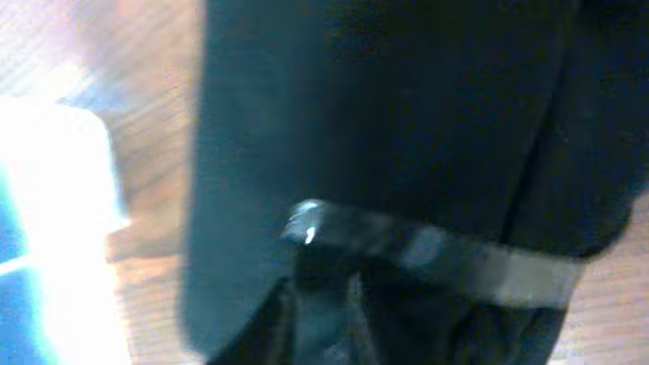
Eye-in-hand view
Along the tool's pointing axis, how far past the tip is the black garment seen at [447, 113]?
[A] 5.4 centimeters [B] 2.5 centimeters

B

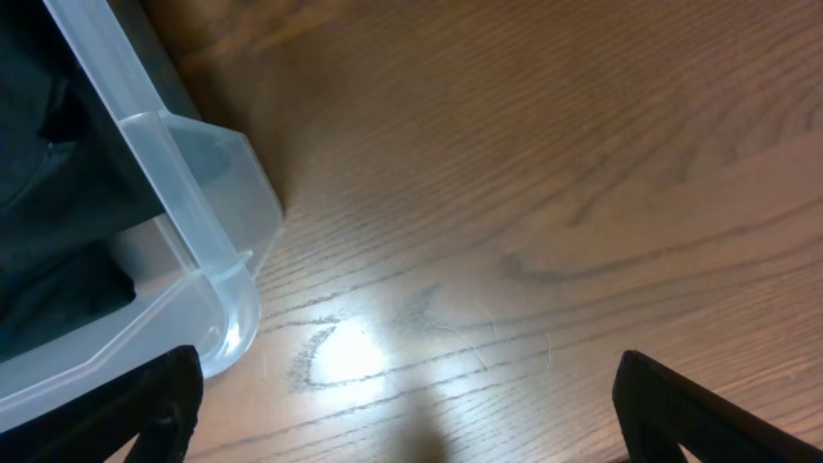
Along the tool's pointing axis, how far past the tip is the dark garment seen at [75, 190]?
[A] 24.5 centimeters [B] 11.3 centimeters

B

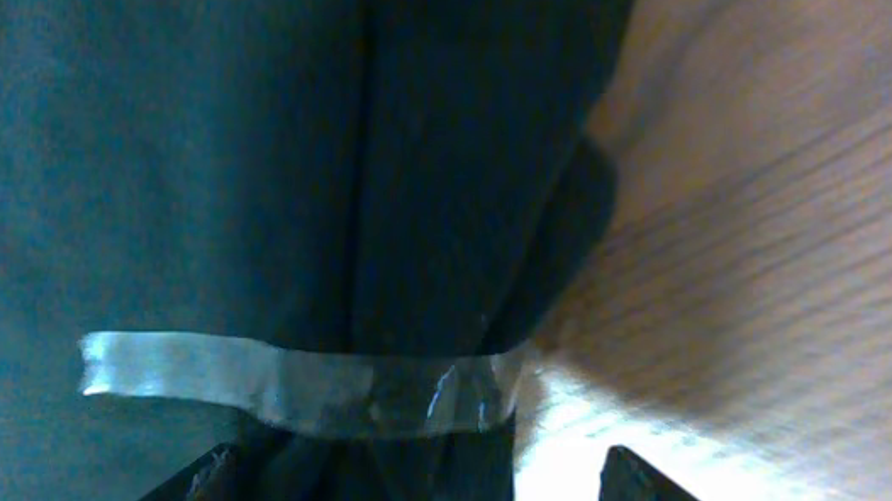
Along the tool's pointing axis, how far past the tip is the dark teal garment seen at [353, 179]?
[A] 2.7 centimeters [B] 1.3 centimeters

A

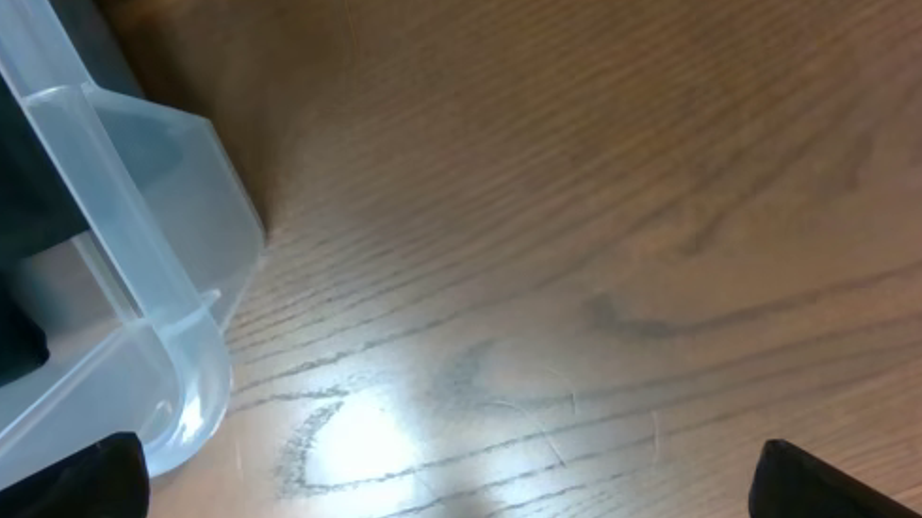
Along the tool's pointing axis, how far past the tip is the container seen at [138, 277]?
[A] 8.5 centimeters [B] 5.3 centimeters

B

